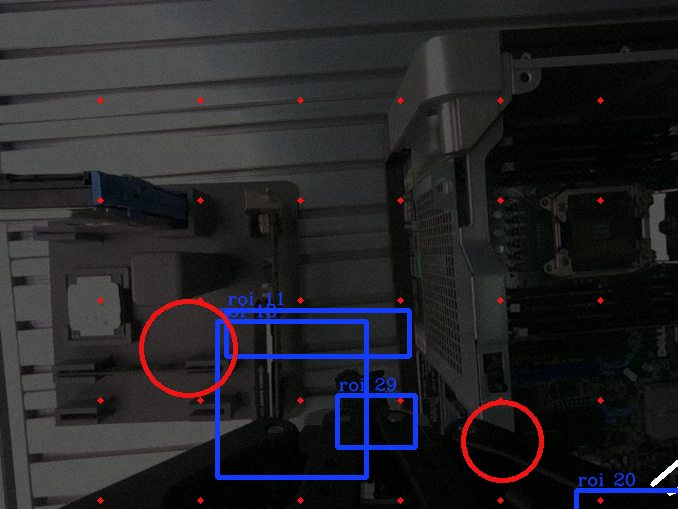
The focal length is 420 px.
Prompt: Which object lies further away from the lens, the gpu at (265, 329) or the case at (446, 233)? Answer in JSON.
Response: {"estimate": "gpu"}

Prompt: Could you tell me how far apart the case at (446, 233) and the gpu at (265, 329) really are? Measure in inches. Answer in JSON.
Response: {"estimate_in": 5.5}

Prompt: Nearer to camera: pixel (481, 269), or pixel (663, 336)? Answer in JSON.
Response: {"estimate": "pixel (481, 269)"}

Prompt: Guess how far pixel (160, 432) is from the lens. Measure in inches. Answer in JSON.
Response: {"estimate_in": 14.8}

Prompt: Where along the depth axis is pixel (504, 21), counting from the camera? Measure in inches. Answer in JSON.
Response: {"estimate_in": 14.6}

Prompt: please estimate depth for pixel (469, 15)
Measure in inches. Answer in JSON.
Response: {"estimate_in": 14.5}

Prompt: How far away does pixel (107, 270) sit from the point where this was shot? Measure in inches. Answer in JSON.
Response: {"estimate_in": 13.8}

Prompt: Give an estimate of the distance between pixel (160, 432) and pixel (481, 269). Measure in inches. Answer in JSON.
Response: {"estimate_in": 12.8}

